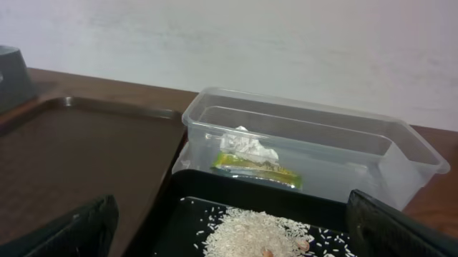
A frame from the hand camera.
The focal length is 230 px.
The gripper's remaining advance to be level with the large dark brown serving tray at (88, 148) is 25.6 centimetres.
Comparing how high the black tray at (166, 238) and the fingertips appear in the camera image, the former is lower.
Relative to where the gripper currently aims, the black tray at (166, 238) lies 6.8 centimetres left and 14.9 centimetres down.
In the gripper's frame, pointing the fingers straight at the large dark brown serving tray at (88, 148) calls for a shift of 22.9 centimetres left and 11.7 centimetres down.
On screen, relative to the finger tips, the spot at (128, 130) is higher.
